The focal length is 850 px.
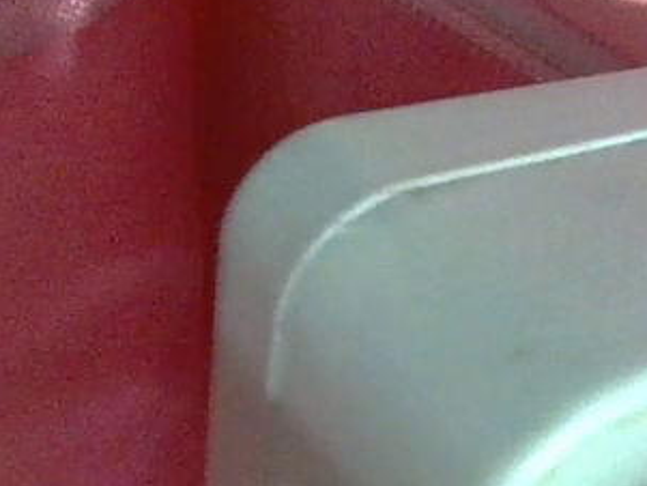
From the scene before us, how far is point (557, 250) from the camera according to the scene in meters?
0.07

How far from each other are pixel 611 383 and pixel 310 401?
0.070 ft

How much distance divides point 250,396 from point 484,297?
20mm

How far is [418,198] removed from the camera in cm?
6.8

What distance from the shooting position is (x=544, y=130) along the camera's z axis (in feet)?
0.25

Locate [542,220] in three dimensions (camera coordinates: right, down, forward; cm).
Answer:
(1.8, -0.2, 6.8)

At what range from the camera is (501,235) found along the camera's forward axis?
66 mm

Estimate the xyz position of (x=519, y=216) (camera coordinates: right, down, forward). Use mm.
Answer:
(16, -2, 68)

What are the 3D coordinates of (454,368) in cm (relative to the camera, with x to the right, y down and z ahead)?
(0.9, 0.9, 5.6)

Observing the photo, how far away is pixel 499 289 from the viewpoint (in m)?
0.06

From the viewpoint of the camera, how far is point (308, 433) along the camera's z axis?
0.06 meters

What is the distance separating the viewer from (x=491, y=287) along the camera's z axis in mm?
62

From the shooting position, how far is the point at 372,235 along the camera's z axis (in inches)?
2.54

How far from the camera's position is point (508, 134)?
0.08 m
